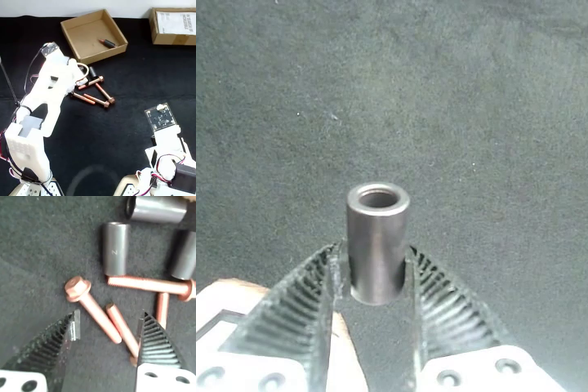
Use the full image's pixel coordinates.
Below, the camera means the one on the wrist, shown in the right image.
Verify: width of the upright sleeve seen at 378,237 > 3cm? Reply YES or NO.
NO
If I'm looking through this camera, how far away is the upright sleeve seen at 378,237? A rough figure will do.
About 11cm
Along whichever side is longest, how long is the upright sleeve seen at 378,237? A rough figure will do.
About 4cm
